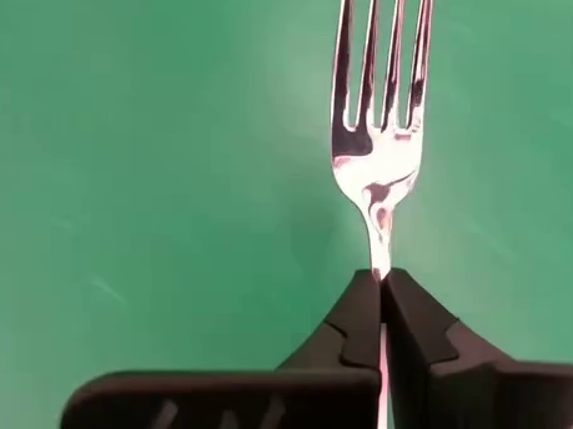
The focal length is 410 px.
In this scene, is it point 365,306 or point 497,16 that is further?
point 497,16

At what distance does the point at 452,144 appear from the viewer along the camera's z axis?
6.88 inches

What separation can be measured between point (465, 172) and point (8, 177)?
7.40 inches

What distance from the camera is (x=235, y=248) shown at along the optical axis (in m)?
0.171

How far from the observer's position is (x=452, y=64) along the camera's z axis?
6.97 inches

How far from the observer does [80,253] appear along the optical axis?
170mm

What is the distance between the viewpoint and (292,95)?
175 mm

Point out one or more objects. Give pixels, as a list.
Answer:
- fork [380,131]

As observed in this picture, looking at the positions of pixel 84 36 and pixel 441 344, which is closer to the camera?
pixel 441 344

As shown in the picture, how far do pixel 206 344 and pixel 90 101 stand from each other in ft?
0.357

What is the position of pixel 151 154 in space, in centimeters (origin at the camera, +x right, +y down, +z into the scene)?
(-5.4, -2.5, 17.2)

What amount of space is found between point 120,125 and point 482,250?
163 mm

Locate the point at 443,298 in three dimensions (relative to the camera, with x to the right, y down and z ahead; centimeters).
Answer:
(6.9, 3.7, 17.0)

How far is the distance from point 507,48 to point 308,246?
0.131m

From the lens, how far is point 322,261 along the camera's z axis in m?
0.171

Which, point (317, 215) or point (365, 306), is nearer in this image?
point (365, 306)

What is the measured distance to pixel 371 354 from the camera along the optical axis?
2.46 inches

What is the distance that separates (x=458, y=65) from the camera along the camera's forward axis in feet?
0.581
